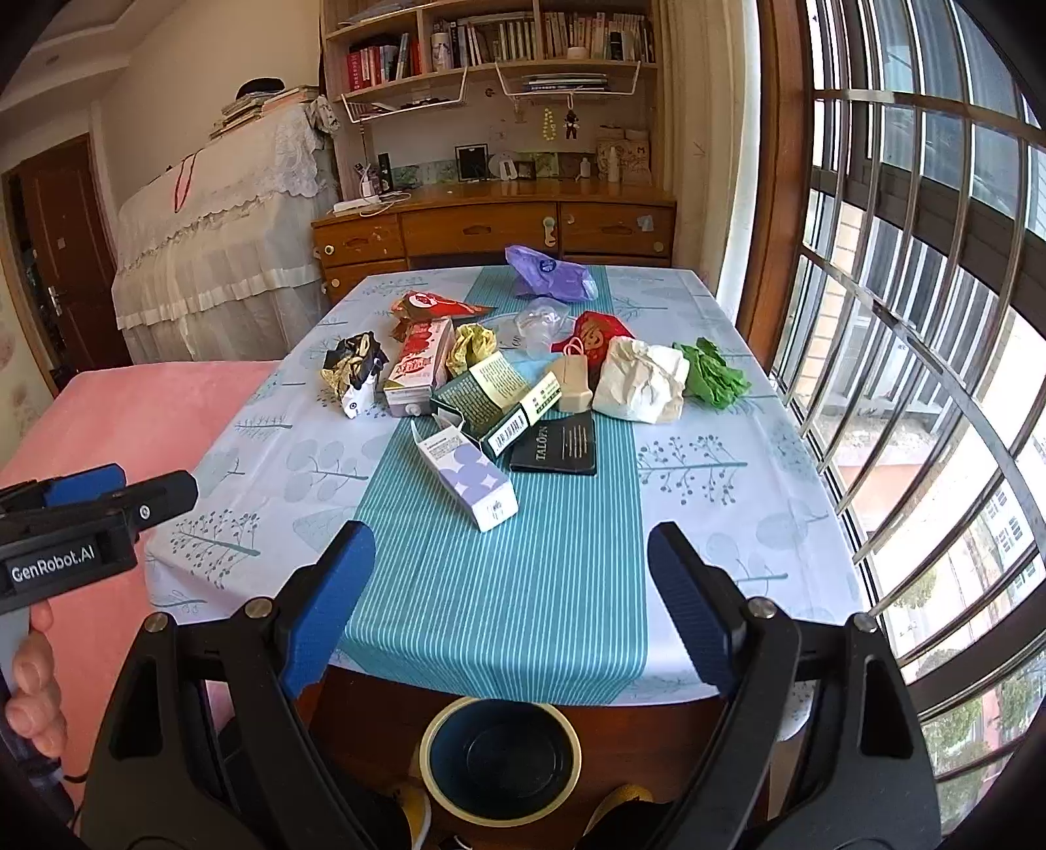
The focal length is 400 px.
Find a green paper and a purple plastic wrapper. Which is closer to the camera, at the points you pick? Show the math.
Green paper: at (713, 382), depth ≈ 37.5 cm
Purple plastic wrapper: at (542, 276), depth ≈ 57.9 cm
Depths: 37.5 < 57.9
Closer: green paper
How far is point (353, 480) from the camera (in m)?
0.35
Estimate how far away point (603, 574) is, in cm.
26.5
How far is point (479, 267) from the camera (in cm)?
75.1
